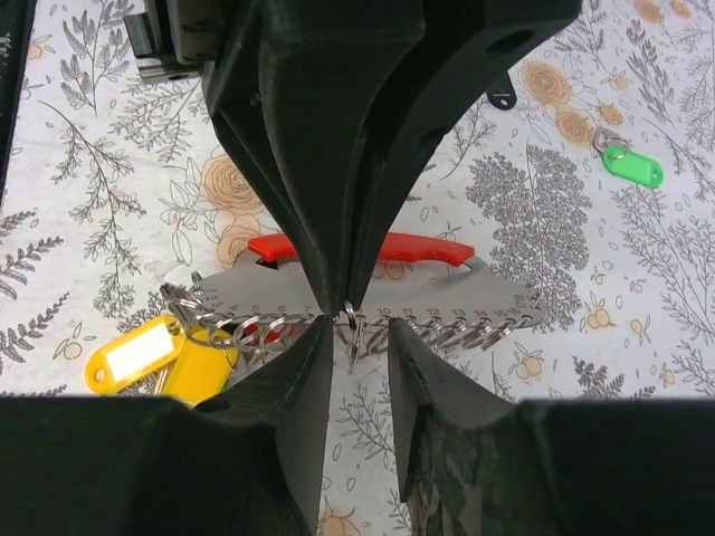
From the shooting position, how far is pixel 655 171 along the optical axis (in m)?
0.308

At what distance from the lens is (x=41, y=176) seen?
0.719 ft

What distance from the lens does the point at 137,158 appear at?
9.19 inches

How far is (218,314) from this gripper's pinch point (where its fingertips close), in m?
0.054

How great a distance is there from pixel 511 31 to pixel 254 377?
0.079 metres

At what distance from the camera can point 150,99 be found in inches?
9.71

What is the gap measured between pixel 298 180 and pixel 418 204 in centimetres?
17.3

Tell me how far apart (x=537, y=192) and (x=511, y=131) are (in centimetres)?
4.8

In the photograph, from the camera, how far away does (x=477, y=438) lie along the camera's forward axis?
0.143 feet

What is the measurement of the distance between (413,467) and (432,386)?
0.051 ft

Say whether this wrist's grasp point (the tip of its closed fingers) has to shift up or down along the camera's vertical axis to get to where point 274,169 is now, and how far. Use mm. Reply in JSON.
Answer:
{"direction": "up", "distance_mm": 49}

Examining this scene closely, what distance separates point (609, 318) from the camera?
0.862 feet

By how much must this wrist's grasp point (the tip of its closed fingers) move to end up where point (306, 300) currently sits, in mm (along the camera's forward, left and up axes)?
(24, 21, 8)

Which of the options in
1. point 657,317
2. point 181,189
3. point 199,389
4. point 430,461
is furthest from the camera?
point 657,317

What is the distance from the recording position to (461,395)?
81mm

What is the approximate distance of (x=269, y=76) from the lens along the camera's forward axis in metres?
0.063

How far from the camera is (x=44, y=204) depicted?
0.704 feet

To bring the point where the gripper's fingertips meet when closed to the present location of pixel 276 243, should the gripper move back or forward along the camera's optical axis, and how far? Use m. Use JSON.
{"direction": "forward", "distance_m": 0.062}

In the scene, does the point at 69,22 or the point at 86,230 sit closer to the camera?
the point at 86,230

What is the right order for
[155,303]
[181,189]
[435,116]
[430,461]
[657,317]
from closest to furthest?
[430,461] → [435,116] → [155,303] → [181,189] → [657,317]

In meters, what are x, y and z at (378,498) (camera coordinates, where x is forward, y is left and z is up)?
(0.202, -0.008, -0.105)

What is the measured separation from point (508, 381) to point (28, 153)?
27.8 cm

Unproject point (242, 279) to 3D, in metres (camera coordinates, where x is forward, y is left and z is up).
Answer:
(0.180, 0.049, -0.003)

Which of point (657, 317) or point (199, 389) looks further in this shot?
point (657, 317)

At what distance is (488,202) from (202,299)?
0.184 metres

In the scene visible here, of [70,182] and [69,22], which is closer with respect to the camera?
[70,182]

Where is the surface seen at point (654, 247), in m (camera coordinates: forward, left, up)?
(0.290, -0.196, 0.017)
